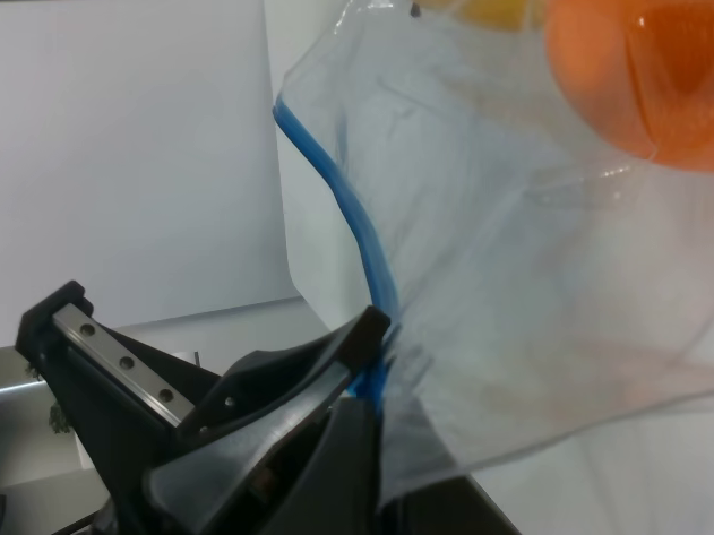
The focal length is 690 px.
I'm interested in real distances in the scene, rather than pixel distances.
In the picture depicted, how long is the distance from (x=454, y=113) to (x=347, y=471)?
0.992ft

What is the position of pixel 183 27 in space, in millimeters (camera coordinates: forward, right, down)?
(691, -172, -238)

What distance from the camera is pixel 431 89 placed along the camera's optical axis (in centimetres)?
38.3

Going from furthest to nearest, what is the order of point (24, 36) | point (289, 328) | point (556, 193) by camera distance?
point (289, 328)
point (24, 36)
point (556, 193)

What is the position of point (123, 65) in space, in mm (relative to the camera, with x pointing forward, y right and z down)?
(682, -228, -198)

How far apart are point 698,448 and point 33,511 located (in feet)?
8.211

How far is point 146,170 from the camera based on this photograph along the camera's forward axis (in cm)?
73.1

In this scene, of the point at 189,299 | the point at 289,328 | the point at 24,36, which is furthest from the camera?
the point at 289,328

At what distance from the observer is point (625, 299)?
0.273 m

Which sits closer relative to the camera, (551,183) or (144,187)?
(551,183)

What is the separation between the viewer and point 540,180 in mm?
309

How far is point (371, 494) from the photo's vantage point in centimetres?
9.0

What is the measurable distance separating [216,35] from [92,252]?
265 mm

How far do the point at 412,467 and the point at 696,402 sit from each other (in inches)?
7.78

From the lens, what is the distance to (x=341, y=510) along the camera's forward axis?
0.082m

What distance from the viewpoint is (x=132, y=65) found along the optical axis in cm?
68.5

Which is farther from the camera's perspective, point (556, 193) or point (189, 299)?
point (189, 299)

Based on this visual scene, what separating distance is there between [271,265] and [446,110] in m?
0.501

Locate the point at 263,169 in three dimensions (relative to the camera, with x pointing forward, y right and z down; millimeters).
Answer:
(787, -107, -112)

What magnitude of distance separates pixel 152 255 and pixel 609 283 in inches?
23.39

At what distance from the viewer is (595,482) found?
1.030 feet

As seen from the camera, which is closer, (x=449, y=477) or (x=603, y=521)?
(x=449, y=477)

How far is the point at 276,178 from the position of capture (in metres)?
0.797
